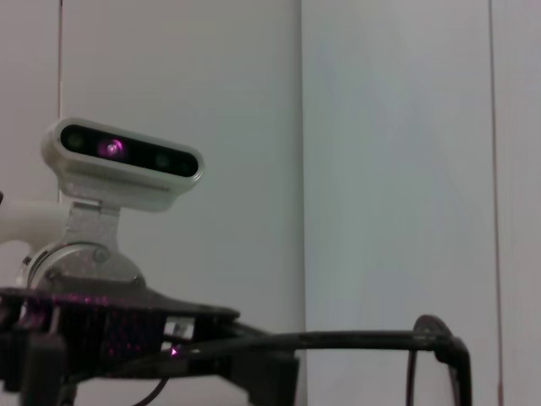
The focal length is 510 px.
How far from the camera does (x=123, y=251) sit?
73.1cm

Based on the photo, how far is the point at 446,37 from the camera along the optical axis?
54.0 cm

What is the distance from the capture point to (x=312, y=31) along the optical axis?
81.0 cm

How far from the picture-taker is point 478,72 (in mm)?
501

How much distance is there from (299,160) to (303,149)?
2.0cm

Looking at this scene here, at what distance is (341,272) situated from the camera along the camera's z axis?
74.5 cm

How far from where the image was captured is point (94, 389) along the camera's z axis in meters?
0.709

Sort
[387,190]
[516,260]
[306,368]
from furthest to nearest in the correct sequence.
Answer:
1. [306,368]
2. [387,190]
3. [516,260]

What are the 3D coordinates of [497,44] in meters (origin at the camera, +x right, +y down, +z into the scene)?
(0.205, -0.148, 0.479)

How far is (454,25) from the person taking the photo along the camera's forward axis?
53.0 cm

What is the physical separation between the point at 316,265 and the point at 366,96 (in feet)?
0.916

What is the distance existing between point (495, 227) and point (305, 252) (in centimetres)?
39.8

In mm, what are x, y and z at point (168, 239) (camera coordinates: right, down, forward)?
(-159, 53, 757)

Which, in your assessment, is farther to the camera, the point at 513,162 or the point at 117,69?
the point at 117,69

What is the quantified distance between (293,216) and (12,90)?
44.4cm

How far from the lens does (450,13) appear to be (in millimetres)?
535

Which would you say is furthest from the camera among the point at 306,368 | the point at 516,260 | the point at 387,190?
the point at 306,368

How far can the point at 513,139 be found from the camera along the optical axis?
18.28 inches

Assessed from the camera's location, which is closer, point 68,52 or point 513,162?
point 513,162

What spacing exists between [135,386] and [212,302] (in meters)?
0.158

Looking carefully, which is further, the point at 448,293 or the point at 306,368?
the point at 306,368

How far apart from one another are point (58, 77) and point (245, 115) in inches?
10.61

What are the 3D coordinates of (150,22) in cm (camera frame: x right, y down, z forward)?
(-18.2, -26.3, 74.6)
